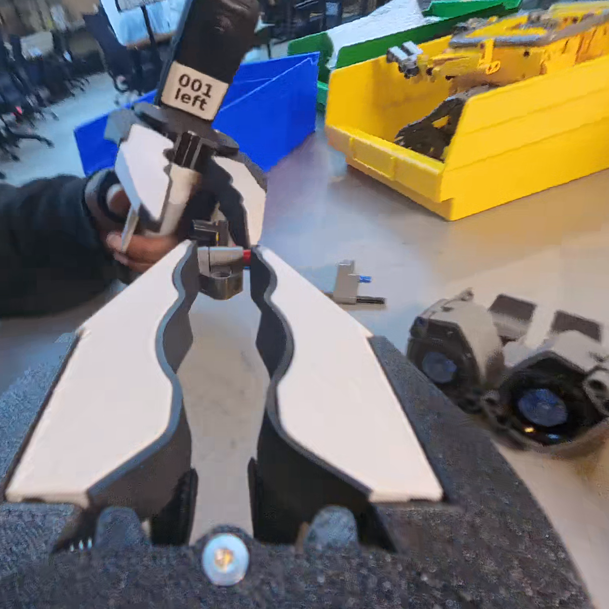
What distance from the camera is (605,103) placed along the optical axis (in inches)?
14.17

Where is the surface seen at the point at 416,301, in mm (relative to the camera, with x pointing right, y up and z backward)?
(72, 3, -303)

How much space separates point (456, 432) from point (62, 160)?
4.033 m

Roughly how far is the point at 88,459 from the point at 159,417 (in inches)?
0.52

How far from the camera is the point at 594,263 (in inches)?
12.40

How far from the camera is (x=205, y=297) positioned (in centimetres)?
33.5

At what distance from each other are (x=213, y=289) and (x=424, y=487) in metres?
0.095

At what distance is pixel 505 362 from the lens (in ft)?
0.751

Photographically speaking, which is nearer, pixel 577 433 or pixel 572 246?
pixel 577 433

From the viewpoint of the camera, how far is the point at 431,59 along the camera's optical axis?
1.323ft

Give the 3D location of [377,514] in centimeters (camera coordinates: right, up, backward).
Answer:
(1.0, -3.1, -6.5)

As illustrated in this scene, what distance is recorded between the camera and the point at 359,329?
0.100m

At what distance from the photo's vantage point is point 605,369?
189mm

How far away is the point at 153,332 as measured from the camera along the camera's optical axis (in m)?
0.090

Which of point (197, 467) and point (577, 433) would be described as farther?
point (197, 467)

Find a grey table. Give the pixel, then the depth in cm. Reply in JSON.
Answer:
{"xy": [406, 238], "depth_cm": 36.8}

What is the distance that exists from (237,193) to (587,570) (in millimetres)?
206

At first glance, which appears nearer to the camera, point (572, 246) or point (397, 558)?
point (397, 558)
